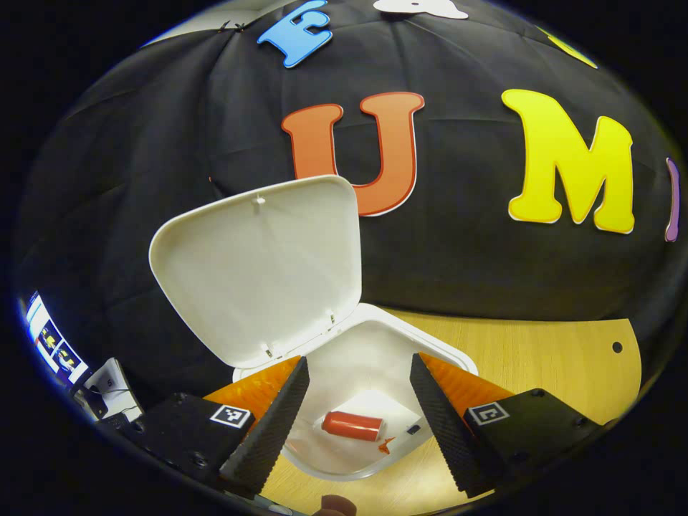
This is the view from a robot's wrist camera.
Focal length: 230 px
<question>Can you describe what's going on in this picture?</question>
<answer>A two-fingered gripper with black and orange jaws is positioned over an open white container holding a small red cylindrical object. The container sits on a light wooden surface in front of a black cloth backdrop. Large colorful letters, including an orange U and a yellow M, are attached to the cloth.</answer>
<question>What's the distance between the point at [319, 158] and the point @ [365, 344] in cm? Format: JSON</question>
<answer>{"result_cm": 39.6}</answer>
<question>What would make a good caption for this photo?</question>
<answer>A gripper reaches toward an open white container beneath bright letters on a black backdrop.</answer>
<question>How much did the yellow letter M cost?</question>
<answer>Can't tell from the photo.</answer>
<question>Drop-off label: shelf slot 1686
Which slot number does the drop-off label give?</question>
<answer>The label gives shelf slot 1686.</answer>
